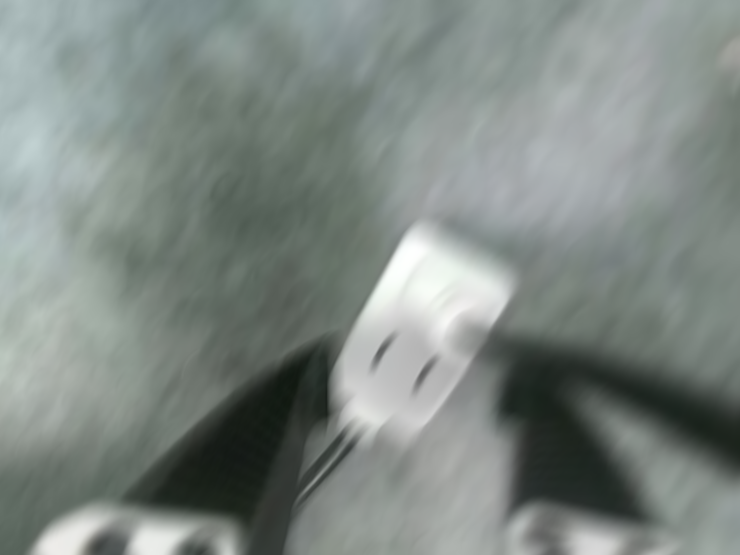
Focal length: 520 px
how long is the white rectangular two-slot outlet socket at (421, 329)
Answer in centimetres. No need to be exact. 6 cm.
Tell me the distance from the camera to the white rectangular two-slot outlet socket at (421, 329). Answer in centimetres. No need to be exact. 14 cm.
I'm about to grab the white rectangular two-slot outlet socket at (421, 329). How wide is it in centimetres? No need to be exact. 3 cm.
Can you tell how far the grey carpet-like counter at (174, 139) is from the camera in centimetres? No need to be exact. 15 cm.
